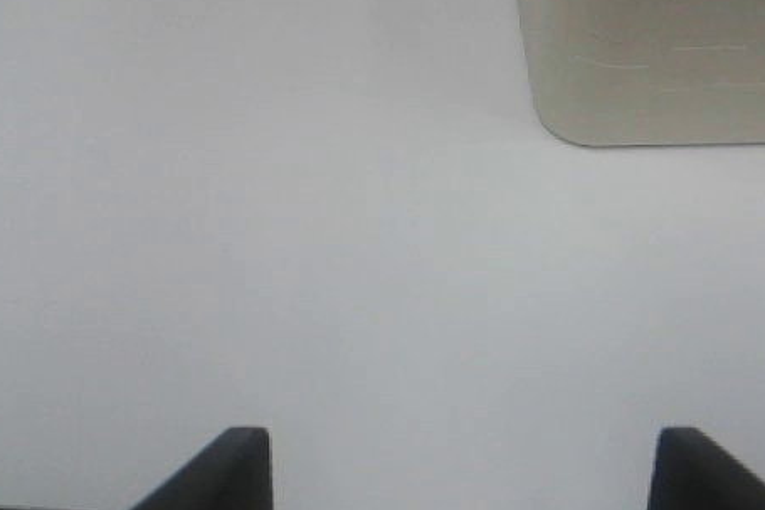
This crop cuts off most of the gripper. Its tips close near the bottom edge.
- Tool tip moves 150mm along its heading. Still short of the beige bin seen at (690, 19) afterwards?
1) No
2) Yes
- 2
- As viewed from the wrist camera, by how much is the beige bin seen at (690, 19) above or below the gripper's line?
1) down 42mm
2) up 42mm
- 2
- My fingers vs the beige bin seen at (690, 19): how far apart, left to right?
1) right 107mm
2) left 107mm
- 1
